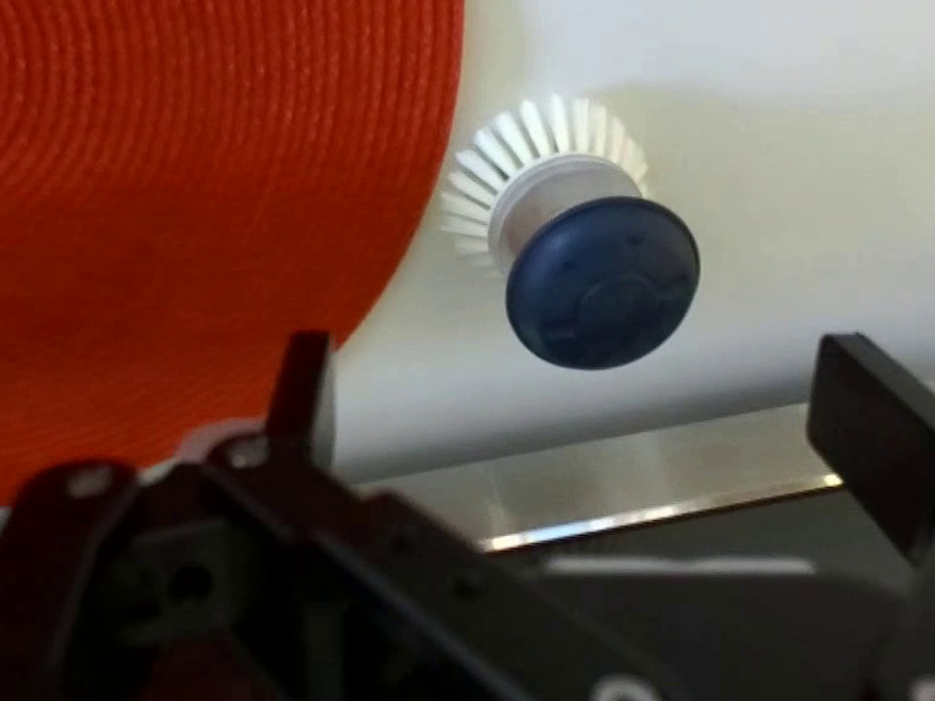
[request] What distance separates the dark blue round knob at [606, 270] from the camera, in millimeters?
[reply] 250 millimeters
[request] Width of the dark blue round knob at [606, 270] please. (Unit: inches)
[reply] 2.1 inches
